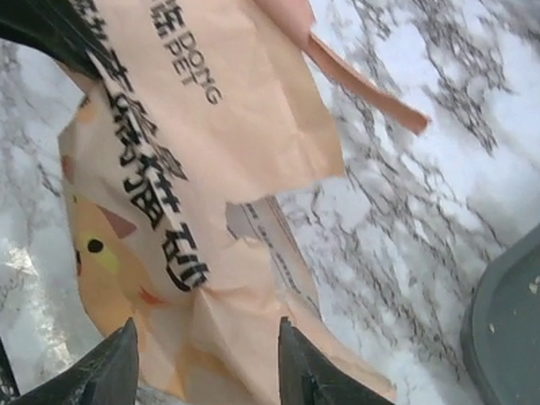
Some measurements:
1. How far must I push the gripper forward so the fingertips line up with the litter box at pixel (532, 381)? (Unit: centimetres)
8.5 cm
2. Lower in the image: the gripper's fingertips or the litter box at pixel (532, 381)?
the litter box at pixel (532, 381)
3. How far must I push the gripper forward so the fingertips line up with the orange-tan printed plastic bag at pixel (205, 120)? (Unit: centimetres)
11.8 cm
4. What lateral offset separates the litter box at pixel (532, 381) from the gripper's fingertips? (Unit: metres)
0.209 m to the right
